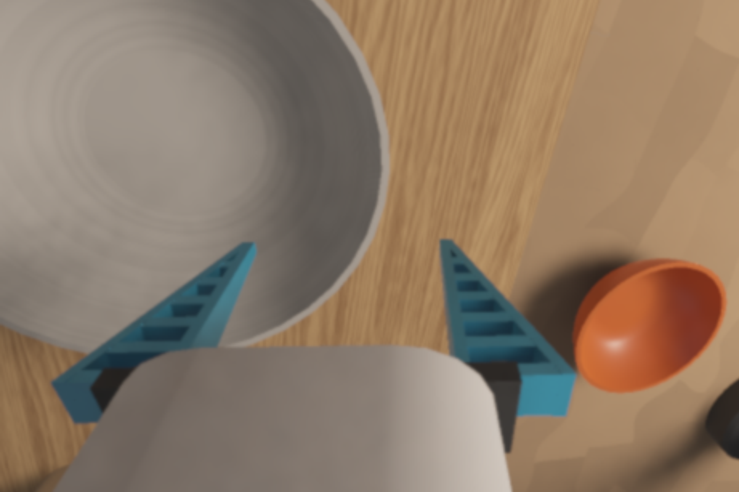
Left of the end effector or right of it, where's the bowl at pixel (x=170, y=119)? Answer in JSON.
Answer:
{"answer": "left"}
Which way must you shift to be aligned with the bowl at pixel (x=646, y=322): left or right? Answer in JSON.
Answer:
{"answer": "right"}
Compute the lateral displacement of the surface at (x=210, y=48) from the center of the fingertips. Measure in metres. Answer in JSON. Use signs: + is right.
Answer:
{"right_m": -0.059}
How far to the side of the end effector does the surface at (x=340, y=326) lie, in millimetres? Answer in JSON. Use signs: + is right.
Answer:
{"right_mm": -18}
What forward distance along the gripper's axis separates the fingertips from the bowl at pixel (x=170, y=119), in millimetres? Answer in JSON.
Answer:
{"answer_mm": 58}
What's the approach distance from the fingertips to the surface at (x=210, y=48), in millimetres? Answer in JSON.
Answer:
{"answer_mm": 63}
